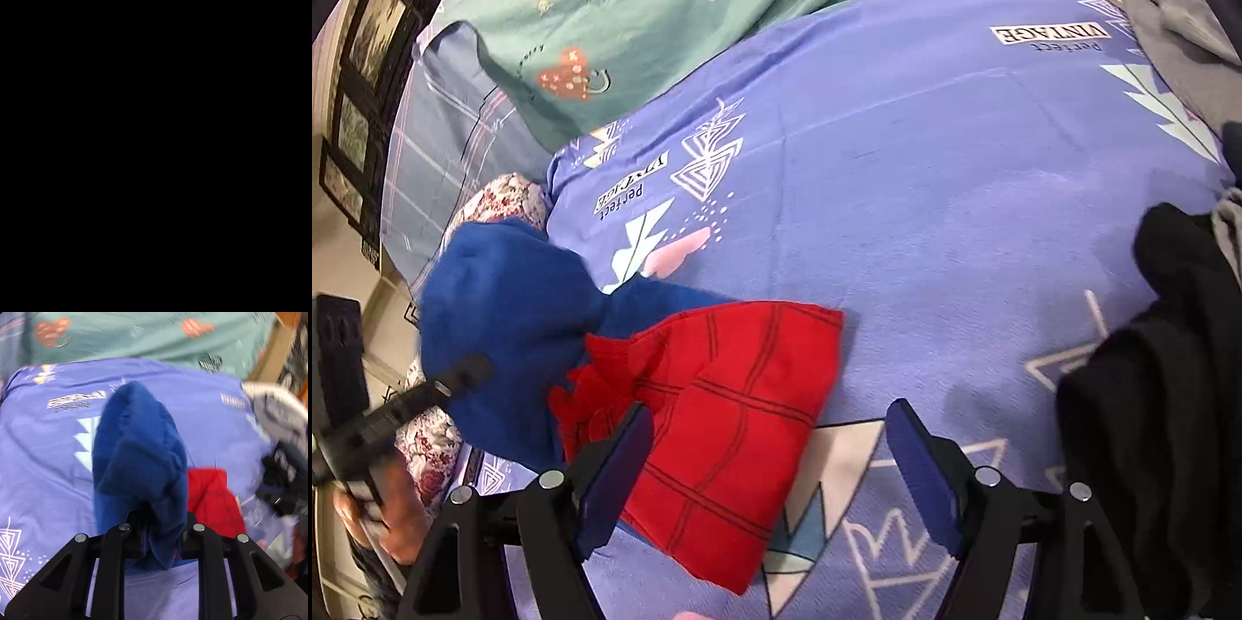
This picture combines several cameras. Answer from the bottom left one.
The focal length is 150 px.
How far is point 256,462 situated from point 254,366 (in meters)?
0.76

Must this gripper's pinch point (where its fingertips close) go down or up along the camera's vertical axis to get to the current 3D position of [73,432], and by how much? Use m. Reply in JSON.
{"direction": "up", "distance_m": 0.108}

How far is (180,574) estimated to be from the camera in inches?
7.11

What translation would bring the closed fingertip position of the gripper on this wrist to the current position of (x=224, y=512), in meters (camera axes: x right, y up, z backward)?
(0.116, -0.048, -0.094)

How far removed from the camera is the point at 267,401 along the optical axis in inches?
18.71

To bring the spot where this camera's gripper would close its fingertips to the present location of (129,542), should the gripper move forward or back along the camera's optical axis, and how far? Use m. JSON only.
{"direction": "back", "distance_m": 0.064}

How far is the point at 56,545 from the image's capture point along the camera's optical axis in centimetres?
17.7

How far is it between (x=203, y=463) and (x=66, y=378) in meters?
0.52

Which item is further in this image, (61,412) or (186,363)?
(186,363)

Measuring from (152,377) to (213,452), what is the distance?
13.22 inches

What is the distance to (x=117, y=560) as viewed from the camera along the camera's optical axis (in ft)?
0.17

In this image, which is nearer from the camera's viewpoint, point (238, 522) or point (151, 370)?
point (238, 522)

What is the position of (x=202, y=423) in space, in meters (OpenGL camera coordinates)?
(0.141, 0.122, -0.400)

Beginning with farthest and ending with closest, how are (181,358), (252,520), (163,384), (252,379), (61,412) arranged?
(252,379)
(181,358)
(163,384)
(61,412)
(252,520)

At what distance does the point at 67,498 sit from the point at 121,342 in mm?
557

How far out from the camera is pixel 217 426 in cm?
41.4

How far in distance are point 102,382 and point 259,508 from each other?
0.57 meters

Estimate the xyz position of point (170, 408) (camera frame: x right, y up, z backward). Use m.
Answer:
(0.045, 0.165, -0.400)

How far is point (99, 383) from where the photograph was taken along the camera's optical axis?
0.39 metres

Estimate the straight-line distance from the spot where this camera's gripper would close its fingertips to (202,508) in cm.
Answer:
11.9

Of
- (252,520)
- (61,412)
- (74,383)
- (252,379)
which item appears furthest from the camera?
(252,379)

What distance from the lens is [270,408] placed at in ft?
1.52

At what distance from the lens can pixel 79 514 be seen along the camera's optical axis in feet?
0.71

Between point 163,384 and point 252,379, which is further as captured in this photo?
point 252,379

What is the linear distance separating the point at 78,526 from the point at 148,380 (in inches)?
18.63

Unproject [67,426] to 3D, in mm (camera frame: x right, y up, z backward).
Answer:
(-211, 95, -300)

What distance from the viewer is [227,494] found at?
0.821 ft
